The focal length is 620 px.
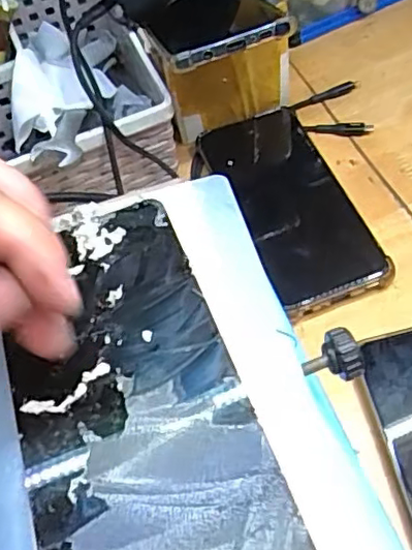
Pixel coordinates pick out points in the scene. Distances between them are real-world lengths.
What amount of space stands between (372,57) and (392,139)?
9.1cm

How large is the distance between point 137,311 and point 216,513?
7.4 cm

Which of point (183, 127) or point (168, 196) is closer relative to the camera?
point (168, 196)

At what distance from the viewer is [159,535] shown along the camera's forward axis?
0.620 ft

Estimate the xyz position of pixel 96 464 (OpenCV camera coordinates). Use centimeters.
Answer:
(-3.3, 5.7, 20.2)

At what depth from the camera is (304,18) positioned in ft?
1.64

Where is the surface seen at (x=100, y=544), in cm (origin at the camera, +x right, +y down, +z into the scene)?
(-2.9, 7.5, 19.0)

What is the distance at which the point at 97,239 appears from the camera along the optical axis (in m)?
0.25

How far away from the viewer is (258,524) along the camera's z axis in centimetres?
18.6

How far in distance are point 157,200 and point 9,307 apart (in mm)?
90

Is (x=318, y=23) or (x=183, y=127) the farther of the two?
(x=318, y=23)

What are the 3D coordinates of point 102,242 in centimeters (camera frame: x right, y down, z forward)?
(-4.1, -1.3, 24.8)

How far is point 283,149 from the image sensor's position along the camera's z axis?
1.637 feet

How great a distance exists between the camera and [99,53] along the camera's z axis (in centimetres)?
47.9

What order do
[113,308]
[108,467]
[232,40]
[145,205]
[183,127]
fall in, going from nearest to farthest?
[108,467] < [113,308] < [145,205] < [232,40] < [183,127]

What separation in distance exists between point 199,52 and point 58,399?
0.21 m

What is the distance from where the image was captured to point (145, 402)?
21.1 cm

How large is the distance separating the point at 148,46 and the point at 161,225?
191 millimetres

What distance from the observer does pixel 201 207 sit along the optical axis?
0.26 m

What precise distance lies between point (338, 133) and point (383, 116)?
0.120 ft

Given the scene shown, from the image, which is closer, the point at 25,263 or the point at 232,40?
the point at 25,263

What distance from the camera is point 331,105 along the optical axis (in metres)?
0.46

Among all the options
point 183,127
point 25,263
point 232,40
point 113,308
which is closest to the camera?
point 25,263
